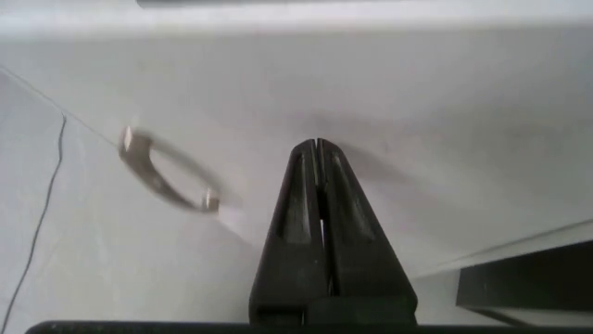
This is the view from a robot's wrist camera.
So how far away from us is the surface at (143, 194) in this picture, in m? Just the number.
0.965
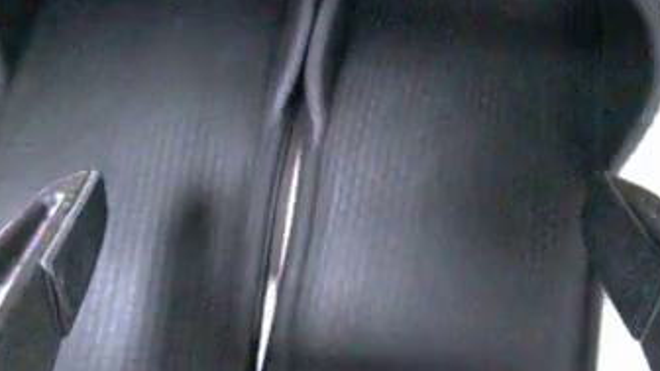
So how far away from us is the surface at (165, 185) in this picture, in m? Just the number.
0.177
